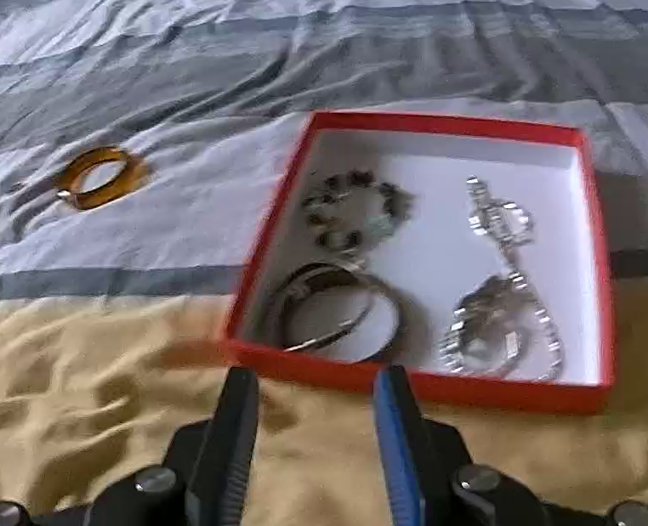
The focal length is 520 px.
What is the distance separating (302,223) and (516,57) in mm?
316

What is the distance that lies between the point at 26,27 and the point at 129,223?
0.725 meters

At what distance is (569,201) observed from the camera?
1.135ft

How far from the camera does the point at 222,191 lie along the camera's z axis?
1.315ft

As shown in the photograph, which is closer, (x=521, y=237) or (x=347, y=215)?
(x=521, y=237)

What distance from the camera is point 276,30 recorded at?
0.611 meters

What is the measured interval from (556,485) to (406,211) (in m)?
0.210

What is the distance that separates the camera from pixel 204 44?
0.603 meters

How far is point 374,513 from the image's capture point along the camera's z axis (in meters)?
0.228

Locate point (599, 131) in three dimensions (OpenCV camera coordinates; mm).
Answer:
(237, -111, 393)

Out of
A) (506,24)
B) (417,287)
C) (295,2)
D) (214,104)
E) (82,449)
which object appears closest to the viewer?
(82,449)

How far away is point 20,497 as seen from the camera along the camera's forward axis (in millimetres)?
233

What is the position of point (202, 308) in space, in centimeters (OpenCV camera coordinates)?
(-7.6, 2.9, 32.2)

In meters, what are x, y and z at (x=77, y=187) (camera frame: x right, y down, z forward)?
(-0.219, -0.066, 0.426)

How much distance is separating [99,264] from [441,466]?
330mm

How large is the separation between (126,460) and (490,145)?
0.325m

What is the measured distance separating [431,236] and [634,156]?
19.7 centimetres

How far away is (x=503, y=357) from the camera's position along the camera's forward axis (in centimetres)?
28.0

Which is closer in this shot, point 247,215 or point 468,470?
point 468,470

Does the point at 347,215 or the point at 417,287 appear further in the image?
the point at 347,215

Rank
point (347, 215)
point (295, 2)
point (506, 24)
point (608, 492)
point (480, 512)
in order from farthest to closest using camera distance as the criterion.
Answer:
point (295, 2) > point (506, 24) > point (347, 215) > point (608, 492) > point (480, 512)

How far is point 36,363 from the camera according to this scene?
29.9 cm

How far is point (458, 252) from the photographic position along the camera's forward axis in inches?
13.11
